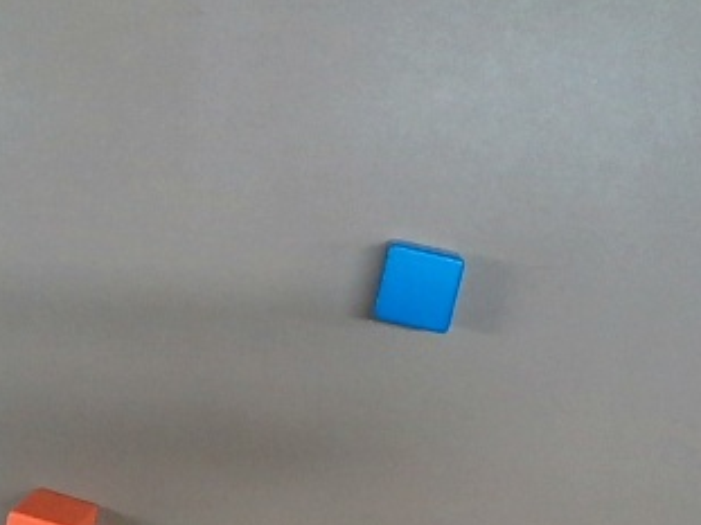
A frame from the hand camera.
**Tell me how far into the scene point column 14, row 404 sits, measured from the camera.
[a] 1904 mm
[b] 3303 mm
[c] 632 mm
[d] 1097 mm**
c

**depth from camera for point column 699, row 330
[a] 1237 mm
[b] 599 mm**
b

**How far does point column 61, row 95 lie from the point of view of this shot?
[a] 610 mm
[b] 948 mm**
a

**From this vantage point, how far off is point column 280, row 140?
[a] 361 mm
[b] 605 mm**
b

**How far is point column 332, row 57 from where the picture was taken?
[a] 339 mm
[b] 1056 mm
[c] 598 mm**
c

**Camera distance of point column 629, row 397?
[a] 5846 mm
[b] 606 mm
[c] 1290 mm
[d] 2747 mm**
b

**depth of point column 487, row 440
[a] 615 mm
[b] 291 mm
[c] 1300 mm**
a

